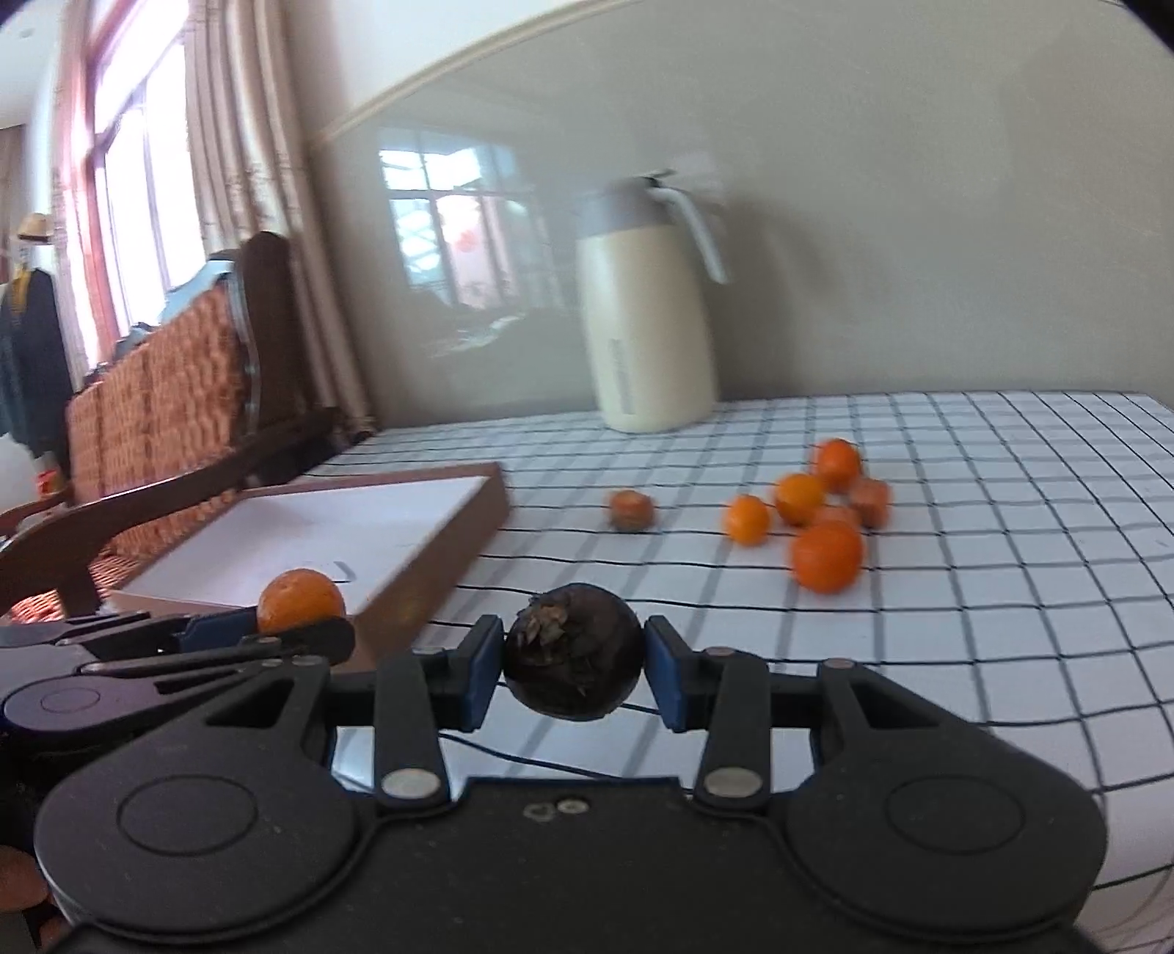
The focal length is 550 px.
In 'the biggest orange located at (299, 597) is ___ the camera than the glossy cream jug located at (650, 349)', which phrase, farther from or closer to, would make the sentence right?
A) closer to B) farther from
-> A
If the picture were rotated 270 degrees clockwise, would the biggest orange located at (299, 597) appear above or below the dark wrinkled fruit located at (572, 657)?
A) above B) below
-> B
If a torch held at the camera lights two identical objects, which ends up lit more weakly, the glossy cream jug or the dark wrinkled fruit located at (572, 657)?
A) the dark wrinkled fruit B) the glossy cream jug
-> B
Is the dark wrinkled fruit located at (572, 657) more likely than the glossy cream jug to fit entirely within the robot hand?
A) yes B) no
-> A
Which direction should a lid resting on the glossy cream jug be shifted in the image to cover the biggest orange located at (299, 597) instead, right or left?
A) right B) left
-> B
Suppose the glossy cream jug and the dark wrinkled fruit located at (572, 657) traded containers that were each made to measure. Which would end up with spare room, the glossy cream jug or the dark wrinkled fruit located at (572, 657)?
A) the dark wrinkled fruit B) the glossy cream jug
-> A
